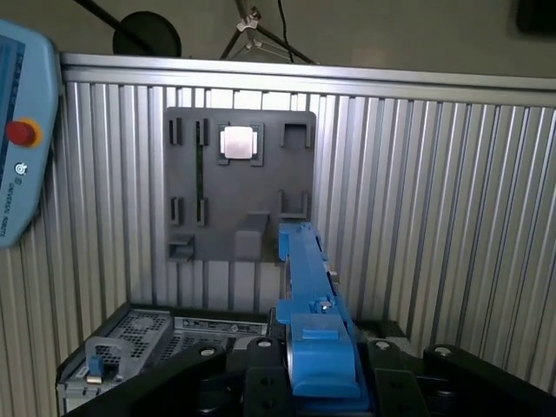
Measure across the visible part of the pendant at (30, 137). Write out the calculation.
Physical size ≈ 24.6 cm
Edges: (30, 29), (30, 221)
Size in the image = 221 - 29 = 192 px
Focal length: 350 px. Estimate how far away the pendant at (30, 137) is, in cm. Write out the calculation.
Distance = focal length · physical size / size in the image = 350 · 24.6 / 192 = 44.8 cm
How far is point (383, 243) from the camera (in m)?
0.505
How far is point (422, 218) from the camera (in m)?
0.499
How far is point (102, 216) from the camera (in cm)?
49.6
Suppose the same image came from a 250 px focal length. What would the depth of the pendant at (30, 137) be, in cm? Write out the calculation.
Distance = focal length · physical size / size in the image = 250 · 24.6 / 192 = 32.0 cm
